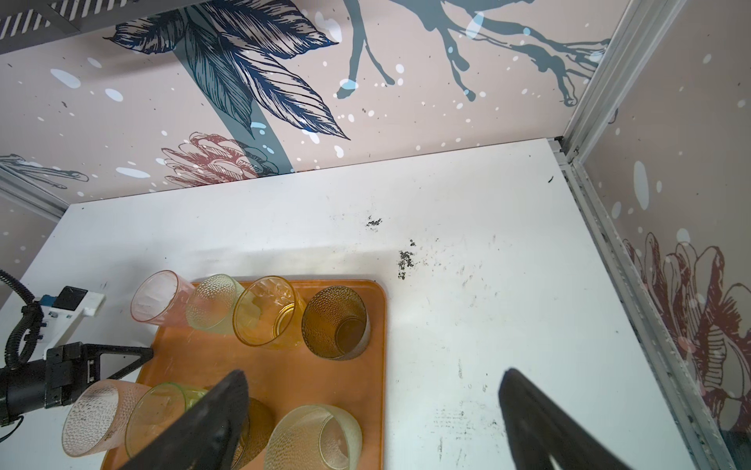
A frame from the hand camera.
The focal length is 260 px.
**Question:** Compute the distance from the fingertips to the orange-brown tray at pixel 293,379. A rough figure will do. Use a full sentence.
**Answer:** The orange-brown tray lies roughly 33 centimeters from the fingertips.

**Question:** how much left or right till im lined up with the tall frosted cream tumbler at pixel 95,425
A rough figure will do. Use a full sentence.
**Answer:** Measured left/right from the fingertips, the tall frosted cream tumbler at pixel 95,425 sits 30 centimeters to the left.

**Question:** how far left or right do the fingers have to go to be in line with the tall amber dimpled tumbler at pixel 272,291
A rough figure will do. Use a full sentence.
**Answer:** The sideways correction needed to align the end effector with the tall amber dimpled tumbler at pixel 272,291 is 14 centimeters to the left.

**Question:** Along the approach direction, how far is the tall amber dimpled tumbler at pixel 272,291 past the fingertips? A rough figure will do. Use a full sentence.
**Answer:** Along the tool axis, the tall amber dimpled tumbler at pixel 272,291 sits beyond the tool tip by 23 centimeters.

**Question:** What forward distance along the tool axis separates the fingertips from the tall frosted cream tumbler at pixel 95,425? A rough figure will do. Use a full sentence.
**Answer:** The approach depth from the fingertips to the tall frosted cream tumbler at pixel 95,425 is about 11 centimeters.

